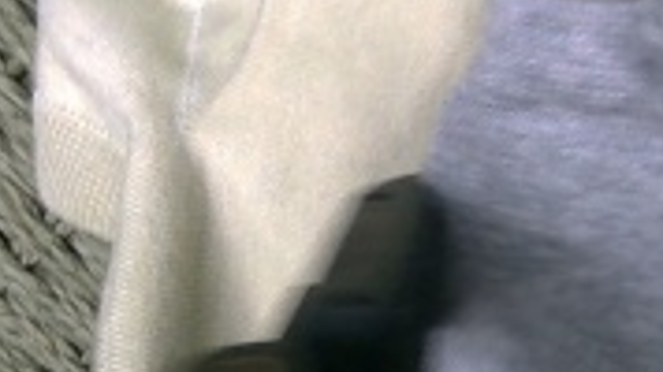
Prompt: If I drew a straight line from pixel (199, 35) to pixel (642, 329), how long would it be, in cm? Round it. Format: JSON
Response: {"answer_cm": 8}

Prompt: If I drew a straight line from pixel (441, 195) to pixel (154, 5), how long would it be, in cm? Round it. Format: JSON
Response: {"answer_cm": 6}

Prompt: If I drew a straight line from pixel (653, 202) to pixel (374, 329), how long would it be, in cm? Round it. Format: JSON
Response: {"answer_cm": 4}

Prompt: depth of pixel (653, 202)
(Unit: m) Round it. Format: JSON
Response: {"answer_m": 0.09}

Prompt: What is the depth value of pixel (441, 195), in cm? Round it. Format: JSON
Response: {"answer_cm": 9}

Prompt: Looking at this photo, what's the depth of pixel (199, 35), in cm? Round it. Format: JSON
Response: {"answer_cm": 13}

